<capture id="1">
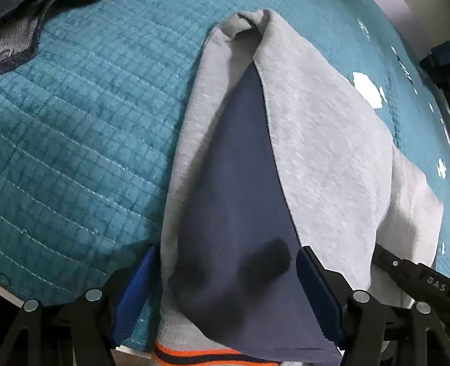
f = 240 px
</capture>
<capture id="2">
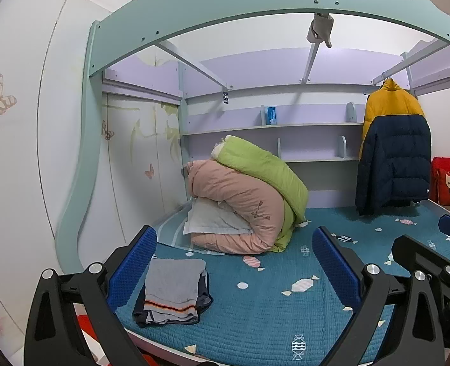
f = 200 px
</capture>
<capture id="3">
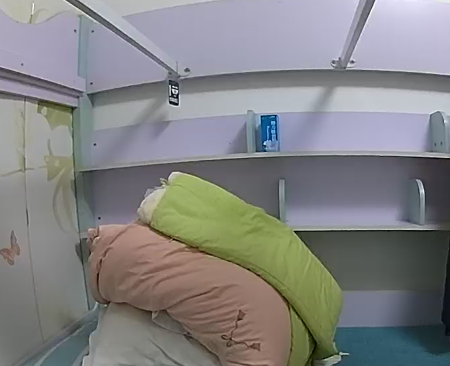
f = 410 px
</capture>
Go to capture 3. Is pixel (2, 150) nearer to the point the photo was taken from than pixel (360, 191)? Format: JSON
{"estimate": true}
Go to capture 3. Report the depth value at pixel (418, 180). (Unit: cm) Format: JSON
{"estimate_cm": 126.6}
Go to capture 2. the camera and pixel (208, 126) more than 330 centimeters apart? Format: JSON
{"estimate": false}
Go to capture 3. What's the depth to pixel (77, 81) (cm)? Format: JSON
{"estimate_cm": 143.2}
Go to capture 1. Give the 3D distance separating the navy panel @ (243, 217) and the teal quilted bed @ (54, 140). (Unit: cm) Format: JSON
{"estimate_cm": 11.1}
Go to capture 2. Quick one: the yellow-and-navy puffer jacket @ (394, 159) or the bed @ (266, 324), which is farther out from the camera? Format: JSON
{"estimate": "yellow-and-navy puffer jacket"}
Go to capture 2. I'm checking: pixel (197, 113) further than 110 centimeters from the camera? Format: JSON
{"estimate": true}
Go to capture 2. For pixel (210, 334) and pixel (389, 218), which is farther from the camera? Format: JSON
{"estimate": "pixel (389, 218)"}
